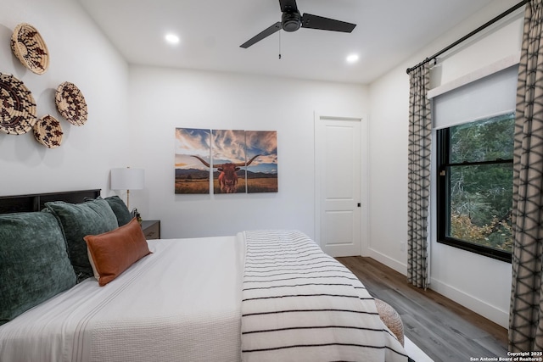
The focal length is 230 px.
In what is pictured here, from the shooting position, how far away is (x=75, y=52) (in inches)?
80.9

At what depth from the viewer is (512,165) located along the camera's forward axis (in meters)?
2.03

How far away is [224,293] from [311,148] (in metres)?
2.85

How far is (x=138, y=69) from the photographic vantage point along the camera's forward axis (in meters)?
3.21

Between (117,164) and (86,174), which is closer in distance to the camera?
(86,174)

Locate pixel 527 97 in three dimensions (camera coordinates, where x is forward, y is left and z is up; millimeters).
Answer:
(1689, -1872, 608)

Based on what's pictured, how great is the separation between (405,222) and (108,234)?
10.6ft

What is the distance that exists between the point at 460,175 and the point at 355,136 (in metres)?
1.64

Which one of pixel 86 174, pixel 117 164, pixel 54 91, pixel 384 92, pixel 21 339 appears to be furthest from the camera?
pixel 384 92

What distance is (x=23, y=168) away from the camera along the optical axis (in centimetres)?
153

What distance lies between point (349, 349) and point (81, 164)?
8.35 feet

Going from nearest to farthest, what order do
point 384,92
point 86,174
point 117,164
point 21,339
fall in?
point 21,339, point 86,174, point 117,164, point 384,92

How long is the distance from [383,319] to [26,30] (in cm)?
286

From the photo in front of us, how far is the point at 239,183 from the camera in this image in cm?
346

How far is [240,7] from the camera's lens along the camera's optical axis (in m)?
2.13

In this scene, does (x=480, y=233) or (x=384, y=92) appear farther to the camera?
(x=384, y=92)

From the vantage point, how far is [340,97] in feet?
12.4

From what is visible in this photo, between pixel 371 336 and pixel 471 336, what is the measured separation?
156 cm

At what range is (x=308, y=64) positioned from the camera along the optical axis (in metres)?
3.19

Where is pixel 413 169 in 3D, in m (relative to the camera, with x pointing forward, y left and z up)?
(2.77, -1.71, 0.13)

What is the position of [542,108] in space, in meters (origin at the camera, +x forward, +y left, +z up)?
(1.60, -1.88, 0.50)

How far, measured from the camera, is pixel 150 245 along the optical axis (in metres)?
2.18

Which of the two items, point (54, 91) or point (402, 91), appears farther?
point (402, 91)
